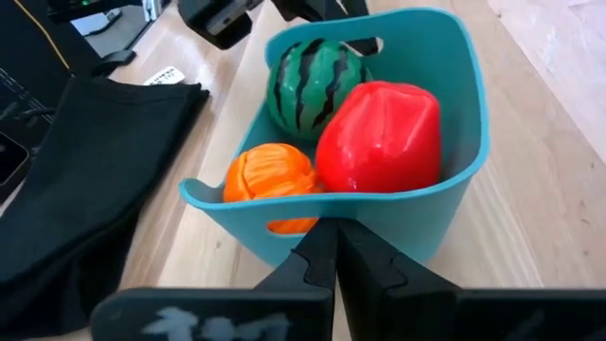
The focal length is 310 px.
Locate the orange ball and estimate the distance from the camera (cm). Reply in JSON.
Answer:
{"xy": [270, 175], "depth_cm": 12.6}

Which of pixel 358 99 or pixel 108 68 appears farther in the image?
pixel 108 68

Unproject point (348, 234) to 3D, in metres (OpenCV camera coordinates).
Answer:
(0.012, 0.017, 0.084)

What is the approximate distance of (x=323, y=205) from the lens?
0.309ft

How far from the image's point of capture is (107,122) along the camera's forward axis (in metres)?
0.25

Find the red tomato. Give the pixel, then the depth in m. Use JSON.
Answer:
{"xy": [379, 137], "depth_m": 0.114}

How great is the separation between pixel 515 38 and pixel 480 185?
144 millimetres

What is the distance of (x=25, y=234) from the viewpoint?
17.3cm

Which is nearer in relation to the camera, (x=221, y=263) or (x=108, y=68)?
(x=221, y=263)

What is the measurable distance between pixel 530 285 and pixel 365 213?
8.4 cm

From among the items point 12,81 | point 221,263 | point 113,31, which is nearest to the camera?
point 221,263

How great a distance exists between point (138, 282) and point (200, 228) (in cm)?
4.2

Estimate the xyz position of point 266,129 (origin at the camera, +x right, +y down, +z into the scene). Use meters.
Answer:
(-0.023, -0.025, 0.185)

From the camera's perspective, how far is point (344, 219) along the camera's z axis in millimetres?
97

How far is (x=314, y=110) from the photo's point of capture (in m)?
0.16

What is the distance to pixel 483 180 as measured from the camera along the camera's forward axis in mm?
158

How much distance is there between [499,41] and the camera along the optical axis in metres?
0.23

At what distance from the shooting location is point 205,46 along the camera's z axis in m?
0.35
